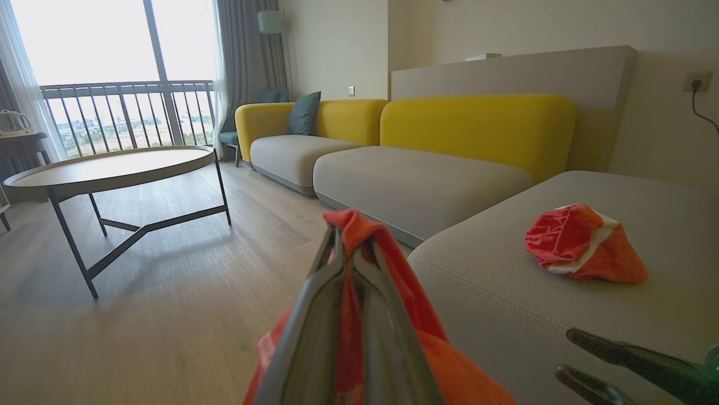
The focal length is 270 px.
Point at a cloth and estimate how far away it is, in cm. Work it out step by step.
Location: (580, 248)
Edges: (585, 279), (590, 208)
Size in the image = √((590 − 585)² + (279 − 208)²) = 71 px
Real size ≈ 11.7 cm
Distance = focal length × real size / size in the image = 270 × 11.7 / 71 = 44.5 cm
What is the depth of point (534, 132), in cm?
118.6
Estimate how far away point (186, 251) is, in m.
1.320
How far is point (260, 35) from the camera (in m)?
3.070
